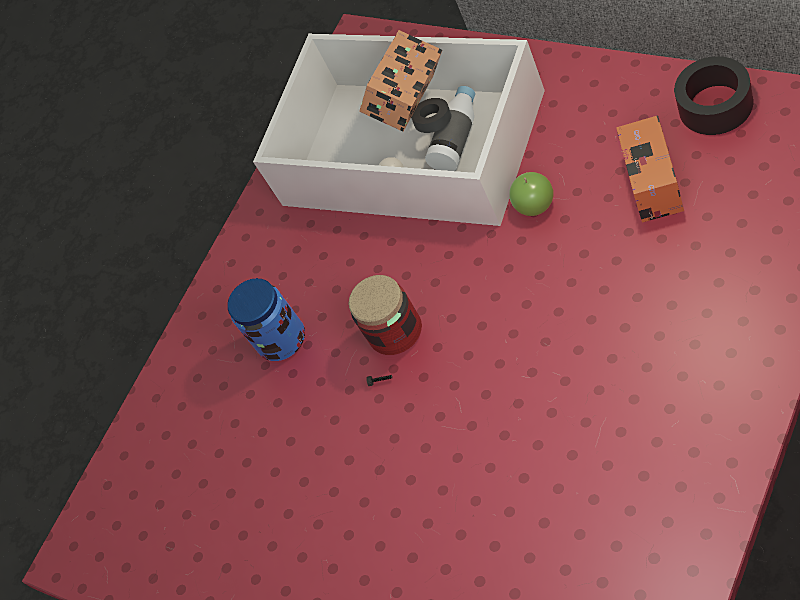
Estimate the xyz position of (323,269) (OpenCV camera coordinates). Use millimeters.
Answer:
(-119, -47, 2065)

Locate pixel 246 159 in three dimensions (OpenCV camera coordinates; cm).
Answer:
(-36.8, -33.7, 318.6)

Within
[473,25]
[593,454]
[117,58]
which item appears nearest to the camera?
[593,454]

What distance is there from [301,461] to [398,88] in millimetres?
578

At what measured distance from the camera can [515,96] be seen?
6.554 ft

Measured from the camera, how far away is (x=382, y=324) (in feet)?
6.139

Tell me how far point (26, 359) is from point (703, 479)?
1.868 meters

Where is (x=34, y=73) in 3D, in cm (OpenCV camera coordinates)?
(-99.3, -61.5, 360.6)

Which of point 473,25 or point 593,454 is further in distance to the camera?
point 473,25

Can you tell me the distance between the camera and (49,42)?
3.655m

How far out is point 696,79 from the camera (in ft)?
6.521

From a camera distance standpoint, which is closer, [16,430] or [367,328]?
[367,328]

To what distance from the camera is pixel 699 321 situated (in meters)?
1.811

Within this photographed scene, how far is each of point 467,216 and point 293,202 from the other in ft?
1.003

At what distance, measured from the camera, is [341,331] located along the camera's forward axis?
6.535 feet

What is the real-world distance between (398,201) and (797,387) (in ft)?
2.165

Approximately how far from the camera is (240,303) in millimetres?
1925

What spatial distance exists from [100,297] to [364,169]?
4.288 feet

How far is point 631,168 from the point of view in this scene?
188.8cm

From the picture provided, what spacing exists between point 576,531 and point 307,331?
53.8cm

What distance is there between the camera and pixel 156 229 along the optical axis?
3160 mm

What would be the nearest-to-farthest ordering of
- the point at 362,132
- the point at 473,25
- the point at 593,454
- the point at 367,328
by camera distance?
the point at 593,454, the point at 367,328, the point at 362,132, the point at 473,25
